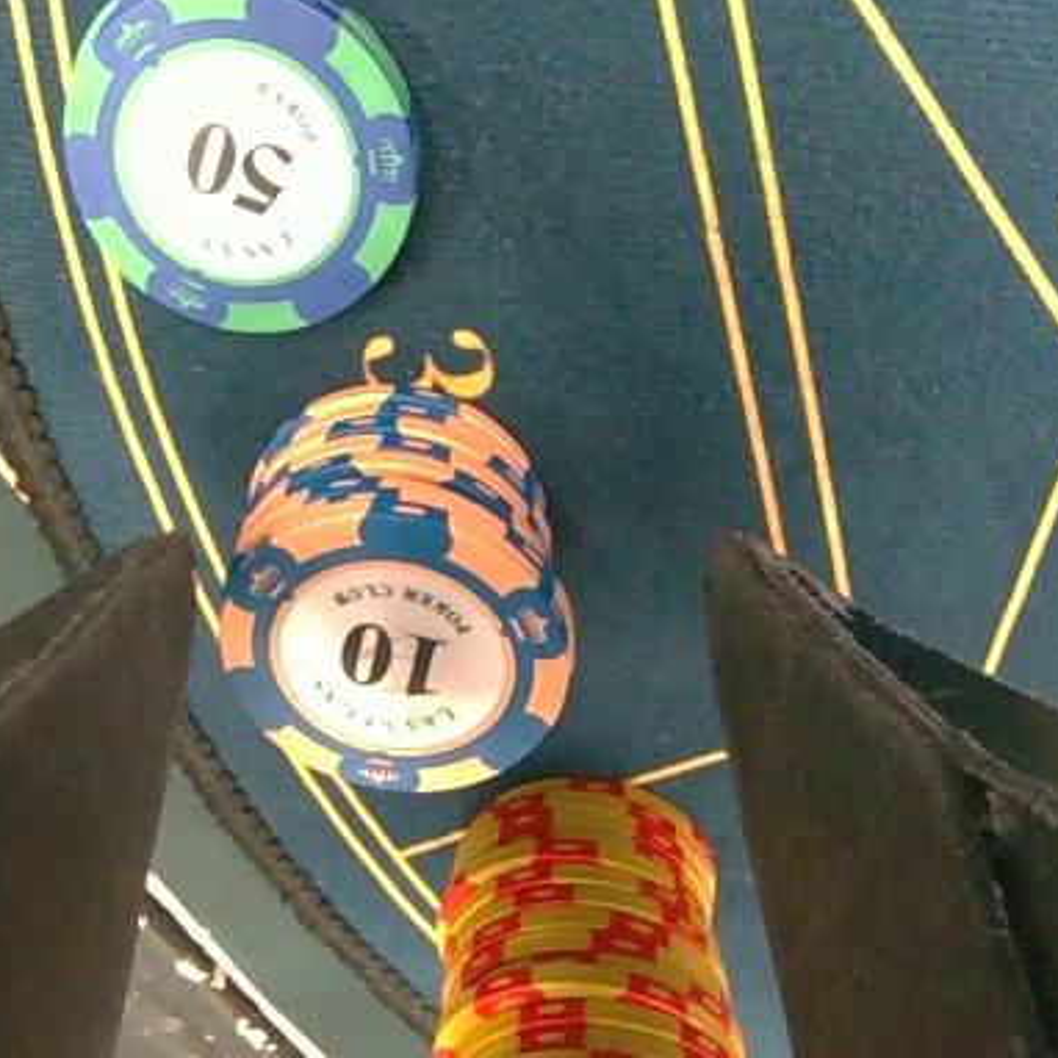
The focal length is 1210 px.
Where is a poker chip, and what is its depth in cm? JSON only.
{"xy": [239, 114], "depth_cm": 12.9}
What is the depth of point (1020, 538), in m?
0.15
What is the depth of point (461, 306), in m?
0.15
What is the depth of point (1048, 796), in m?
0.07
